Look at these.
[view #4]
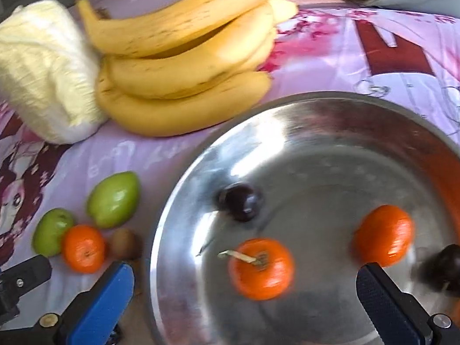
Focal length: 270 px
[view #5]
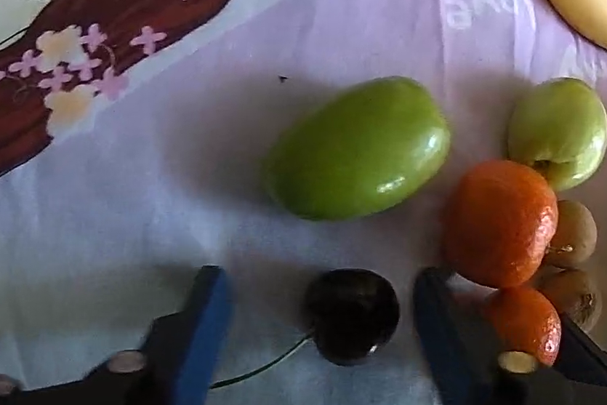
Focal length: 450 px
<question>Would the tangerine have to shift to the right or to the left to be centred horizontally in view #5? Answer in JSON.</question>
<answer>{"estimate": "left"}</answer>
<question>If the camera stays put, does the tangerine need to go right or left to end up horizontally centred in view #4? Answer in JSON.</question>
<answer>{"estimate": "left"}</answer>
